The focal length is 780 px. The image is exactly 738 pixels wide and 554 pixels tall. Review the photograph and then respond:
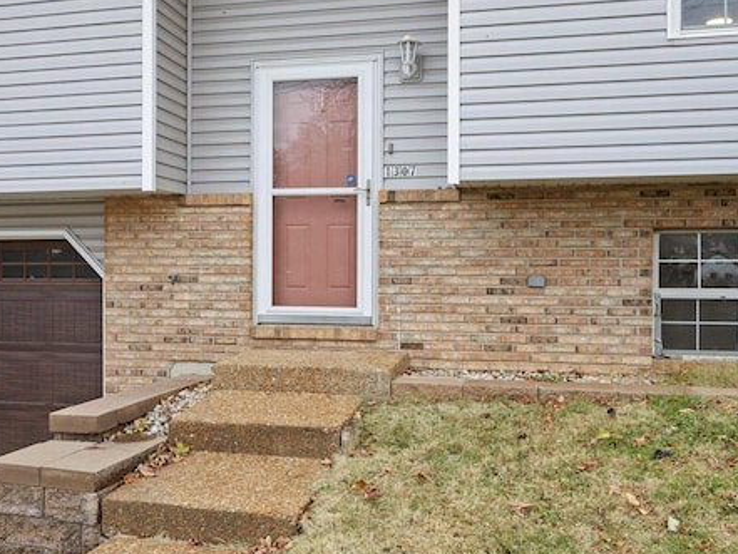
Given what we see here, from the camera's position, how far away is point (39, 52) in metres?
6.19

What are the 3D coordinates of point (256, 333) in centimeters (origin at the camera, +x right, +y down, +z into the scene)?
(-95, 48, 653)

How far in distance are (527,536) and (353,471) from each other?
41.7 inches

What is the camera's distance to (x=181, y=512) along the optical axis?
3798mm

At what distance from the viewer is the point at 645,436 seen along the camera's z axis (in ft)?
15.2

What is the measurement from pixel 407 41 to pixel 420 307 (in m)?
2.12

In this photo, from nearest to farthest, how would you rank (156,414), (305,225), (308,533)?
(308,533) < (156,414) < (305,225)

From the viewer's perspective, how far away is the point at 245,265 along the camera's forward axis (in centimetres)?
657

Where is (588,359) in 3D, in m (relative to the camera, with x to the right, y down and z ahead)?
(1.66, 0.62, 6.09)

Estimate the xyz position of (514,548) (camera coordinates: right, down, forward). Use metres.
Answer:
(0.62, 1.16, 3.42)

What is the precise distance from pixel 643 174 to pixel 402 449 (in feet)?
8.50

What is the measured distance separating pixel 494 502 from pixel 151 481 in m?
1.82

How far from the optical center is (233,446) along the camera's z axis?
468 centimetres

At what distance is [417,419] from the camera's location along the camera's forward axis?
4901 mm

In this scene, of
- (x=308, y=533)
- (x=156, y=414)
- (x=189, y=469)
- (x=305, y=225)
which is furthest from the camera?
(x=305, y=225)

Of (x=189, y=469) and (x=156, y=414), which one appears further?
(x=156, y=414)

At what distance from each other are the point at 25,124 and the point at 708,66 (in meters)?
5.16

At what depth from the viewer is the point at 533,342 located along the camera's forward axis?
6.15 meters

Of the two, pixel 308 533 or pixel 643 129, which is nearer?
pixel 308 533

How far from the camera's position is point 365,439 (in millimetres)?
4699

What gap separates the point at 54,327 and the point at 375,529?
14.9 feet

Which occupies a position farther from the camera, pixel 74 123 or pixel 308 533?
pixel 74 123

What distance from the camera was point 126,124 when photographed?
6.05 metres
